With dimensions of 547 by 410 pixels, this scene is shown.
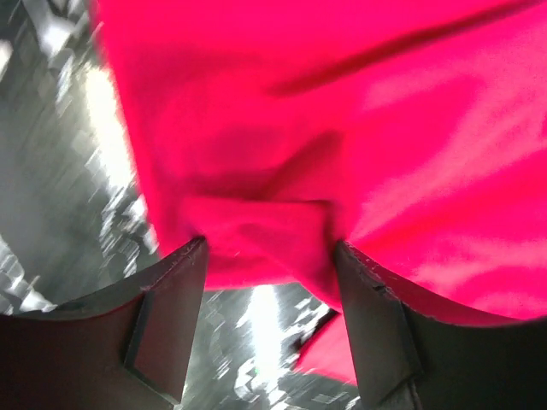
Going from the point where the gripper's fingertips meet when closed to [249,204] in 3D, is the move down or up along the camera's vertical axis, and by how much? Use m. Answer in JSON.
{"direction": "up", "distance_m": 0.021}

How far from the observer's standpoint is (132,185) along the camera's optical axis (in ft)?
0.466

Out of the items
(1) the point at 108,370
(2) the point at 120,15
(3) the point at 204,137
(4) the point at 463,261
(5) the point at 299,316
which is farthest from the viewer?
(5) the point at 299,316

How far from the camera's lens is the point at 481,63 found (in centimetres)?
13.2

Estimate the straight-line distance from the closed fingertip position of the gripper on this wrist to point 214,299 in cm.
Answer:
5.1

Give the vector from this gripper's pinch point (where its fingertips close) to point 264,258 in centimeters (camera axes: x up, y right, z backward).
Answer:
(-0.5, -0.3, -1.2)

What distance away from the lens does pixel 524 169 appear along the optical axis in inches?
6.12

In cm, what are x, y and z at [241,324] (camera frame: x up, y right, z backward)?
(-6.6, -1.9, -19.0)

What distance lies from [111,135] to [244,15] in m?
0.069

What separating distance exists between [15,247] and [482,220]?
0.216 m

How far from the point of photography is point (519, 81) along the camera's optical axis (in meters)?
0.137

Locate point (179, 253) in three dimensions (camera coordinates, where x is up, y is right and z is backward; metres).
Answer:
(-0.017, -0.035, -0.123)

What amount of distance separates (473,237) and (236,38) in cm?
14.3

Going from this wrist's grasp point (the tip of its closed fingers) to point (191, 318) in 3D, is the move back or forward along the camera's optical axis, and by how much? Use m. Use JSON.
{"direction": "back", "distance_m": 0.023}

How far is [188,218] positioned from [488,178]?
0.460 ft

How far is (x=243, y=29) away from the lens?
0.399 ft

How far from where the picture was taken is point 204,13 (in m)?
0.117

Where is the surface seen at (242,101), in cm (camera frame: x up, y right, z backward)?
(4.3, -1.3, -13.2)

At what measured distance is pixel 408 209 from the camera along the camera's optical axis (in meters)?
0.155

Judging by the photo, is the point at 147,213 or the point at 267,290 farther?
the point at 267,290

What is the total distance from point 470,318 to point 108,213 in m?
0.139

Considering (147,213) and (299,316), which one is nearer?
(147,213)

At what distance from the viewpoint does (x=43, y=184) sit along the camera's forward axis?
0.442 ft

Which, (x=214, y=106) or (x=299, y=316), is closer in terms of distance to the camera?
(x=214, y=106)

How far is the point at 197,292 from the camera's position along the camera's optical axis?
133mm

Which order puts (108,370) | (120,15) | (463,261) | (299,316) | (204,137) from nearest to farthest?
(108,370), (120,15), (204,137), (463,261), (299,316)

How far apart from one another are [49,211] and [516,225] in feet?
0.713
